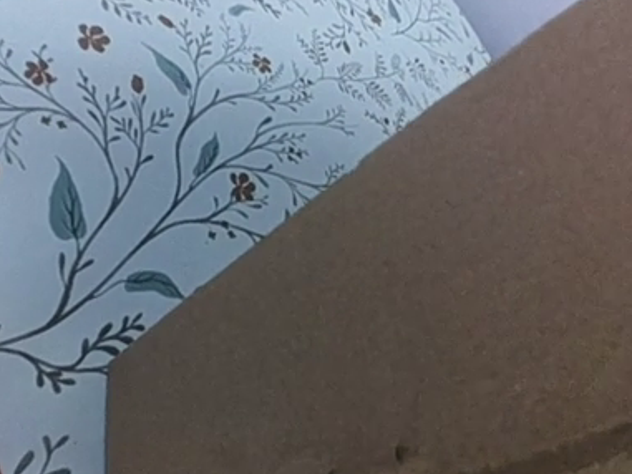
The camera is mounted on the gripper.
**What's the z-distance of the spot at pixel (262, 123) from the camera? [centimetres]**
Around 28.6 cm

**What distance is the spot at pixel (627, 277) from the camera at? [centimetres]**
Around 6.4 cm

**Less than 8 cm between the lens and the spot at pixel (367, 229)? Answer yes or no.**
No

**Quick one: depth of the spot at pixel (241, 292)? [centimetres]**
Around 13.0 cm

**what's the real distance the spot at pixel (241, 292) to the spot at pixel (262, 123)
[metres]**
Around 0.171 m

